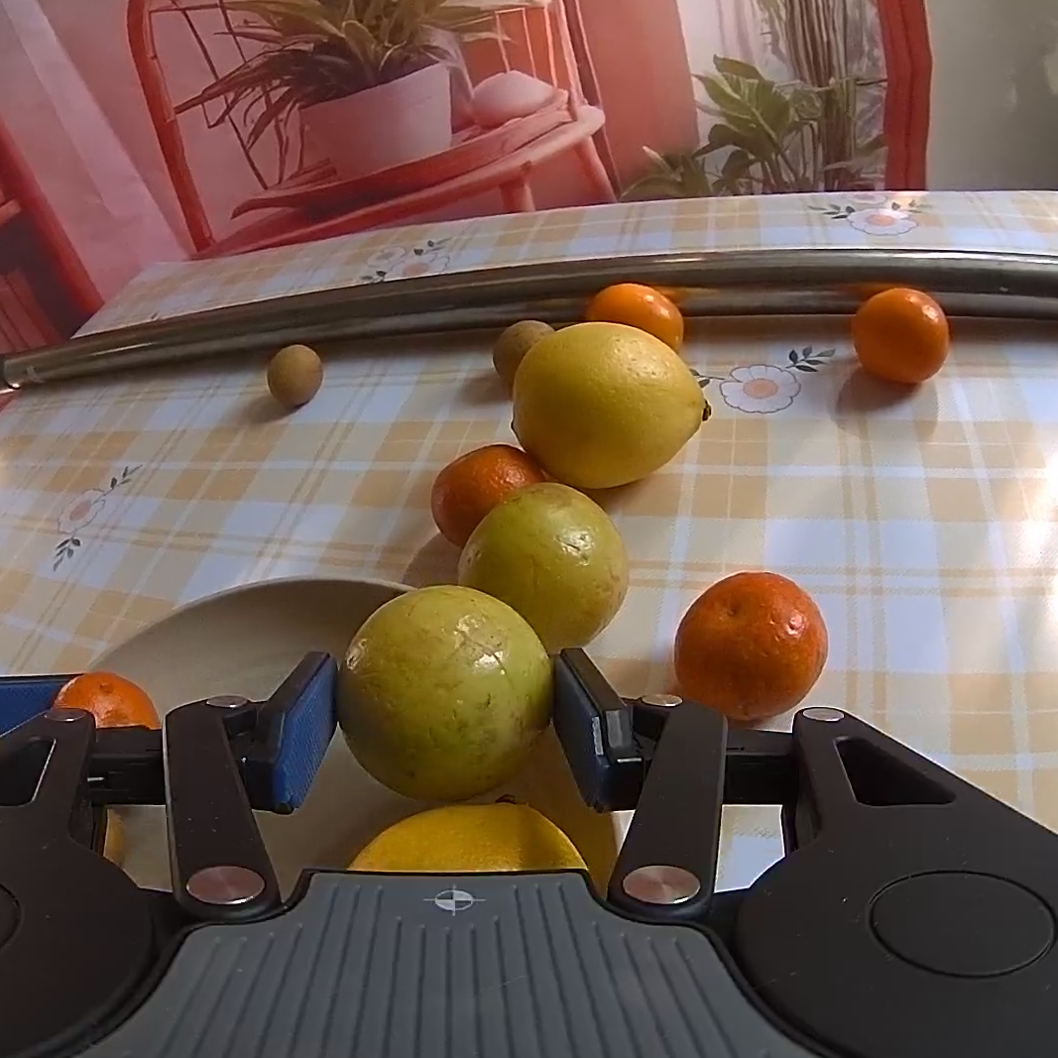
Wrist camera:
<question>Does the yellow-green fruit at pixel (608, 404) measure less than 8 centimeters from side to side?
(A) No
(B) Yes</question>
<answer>B</answer>
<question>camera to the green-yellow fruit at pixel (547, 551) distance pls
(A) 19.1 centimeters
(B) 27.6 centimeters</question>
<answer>A</answer>
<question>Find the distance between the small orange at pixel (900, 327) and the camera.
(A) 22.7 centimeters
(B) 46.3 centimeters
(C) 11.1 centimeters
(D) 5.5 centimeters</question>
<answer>A</answer>
